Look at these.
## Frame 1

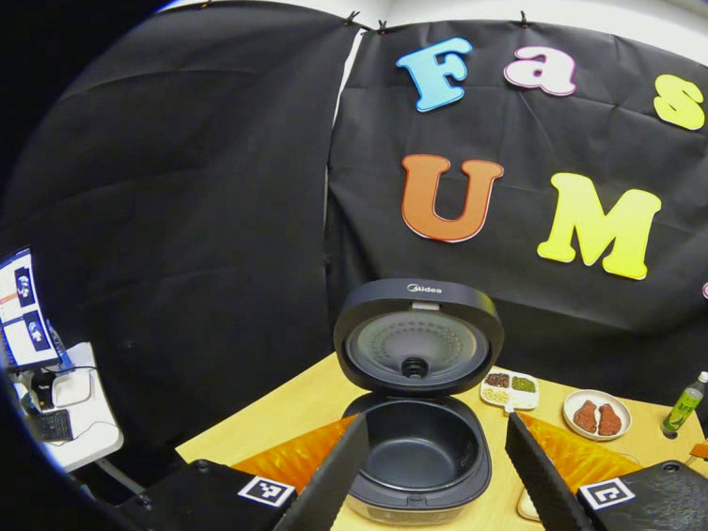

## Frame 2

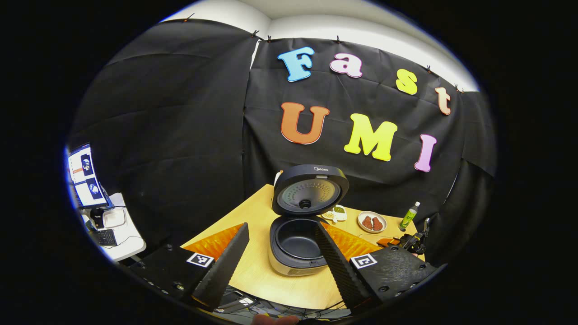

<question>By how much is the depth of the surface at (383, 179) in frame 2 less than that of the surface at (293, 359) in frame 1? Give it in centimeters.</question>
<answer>28.0 centimeters</answer>
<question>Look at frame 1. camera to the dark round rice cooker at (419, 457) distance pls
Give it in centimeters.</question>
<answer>38.6 centimeters</answer>
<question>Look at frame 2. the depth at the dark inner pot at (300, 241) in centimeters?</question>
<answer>45.5 centimeters</answer>
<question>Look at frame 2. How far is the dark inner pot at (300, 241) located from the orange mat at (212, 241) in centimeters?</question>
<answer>45.0 centimeters</answer>
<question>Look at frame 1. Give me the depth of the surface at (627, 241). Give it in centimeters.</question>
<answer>53.8 centimeters</answer>
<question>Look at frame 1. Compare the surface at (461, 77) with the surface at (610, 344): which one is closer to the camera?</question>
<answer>the surface at (610, 344)</answer>
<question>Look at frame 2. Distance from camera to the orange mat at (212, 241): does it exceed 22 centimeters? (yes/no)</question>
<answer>no</answer>
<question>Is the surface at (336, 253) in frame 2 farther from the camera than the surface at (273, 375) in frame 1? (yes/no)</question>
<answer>no</answer>
